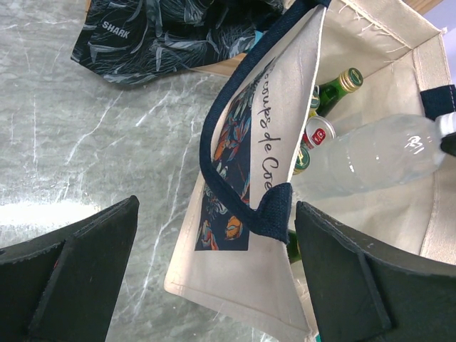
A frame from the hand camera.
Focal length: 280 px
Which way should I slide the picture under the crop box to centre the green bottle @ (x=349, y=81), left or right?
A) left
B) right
A
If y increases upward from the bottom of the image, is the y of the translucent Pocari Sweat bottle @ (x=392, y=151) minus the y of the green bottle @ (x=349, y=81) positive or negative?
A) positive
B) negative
B
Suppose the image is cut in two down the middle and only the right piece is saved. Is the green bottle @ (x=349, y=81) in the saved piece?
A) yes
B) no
A
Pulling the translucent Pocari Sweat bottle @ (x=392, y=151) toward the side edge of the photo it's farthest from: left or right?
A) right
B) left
B
